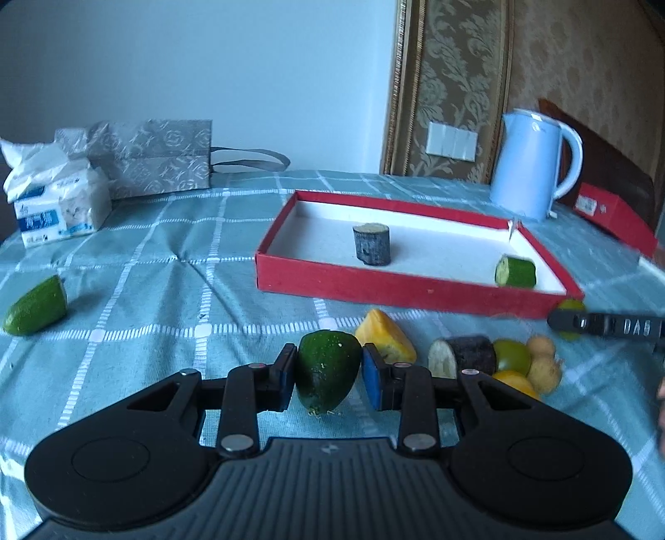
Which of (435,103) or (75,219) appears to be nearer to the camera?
(75,219)

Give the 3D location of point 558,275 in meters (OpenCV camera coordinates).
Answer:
(0.259, -0.001, 0.282)

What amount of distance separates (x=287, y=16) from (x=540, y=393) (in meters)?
0.843

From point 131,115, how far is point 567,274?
90.4 centimetres

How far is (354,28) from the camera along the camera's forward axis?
0.597m

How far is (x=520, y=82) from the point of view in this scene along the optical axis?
0.765 metres

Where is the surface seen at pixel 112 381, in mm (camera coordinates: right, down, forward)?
(-137, 66, 154)

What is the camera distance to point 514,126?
1.756ft

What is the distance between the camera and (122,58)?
492mm

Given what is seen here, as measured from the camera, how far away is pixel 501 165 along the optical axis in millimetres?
592

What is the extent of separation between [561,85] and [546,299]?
122.0cm

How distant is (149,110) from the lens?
0.588m

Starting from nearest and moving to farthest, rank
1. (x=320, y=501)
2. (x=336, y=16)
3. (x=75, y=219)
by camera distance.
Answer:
(x=320, y=501)
(x=75, y=219)
(x=336, y=16)

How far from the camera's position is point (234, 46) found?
565 mm

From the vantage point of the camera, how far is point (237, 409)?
72mm

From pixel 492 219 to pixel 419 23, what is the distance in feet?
1.935

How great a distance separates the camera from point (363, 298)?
0.249 m

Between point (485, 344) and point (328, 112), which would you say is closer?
point (485, 344)

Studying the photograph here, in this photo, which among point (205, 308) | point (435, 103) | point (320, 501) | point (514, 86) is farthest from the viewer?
point (514, 86)

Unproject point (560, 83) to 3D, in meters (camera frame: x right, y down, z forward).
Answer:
(0.922, -0.773, 0.795)

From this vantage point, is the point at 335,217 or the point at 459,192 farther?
the point at 459,192

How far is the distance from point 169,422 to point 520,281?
0.321m

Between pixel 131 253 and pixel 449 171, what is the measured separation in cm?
82.6
